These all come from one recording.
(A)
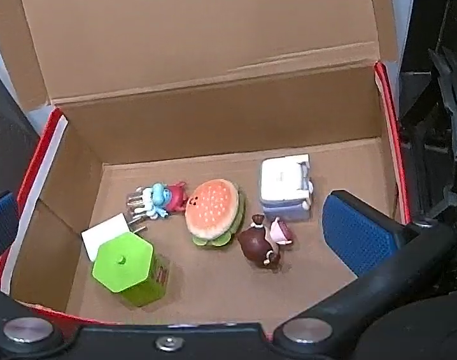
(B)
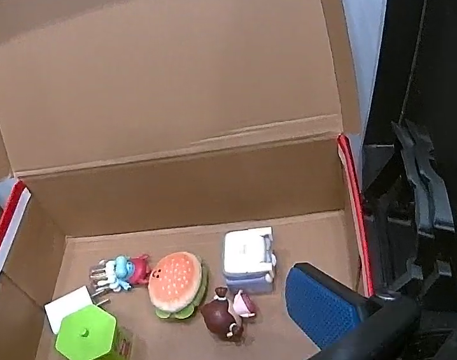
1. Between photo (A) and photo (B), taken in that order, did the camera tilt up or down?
Up.
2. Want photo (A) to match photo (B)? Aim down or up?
Up.
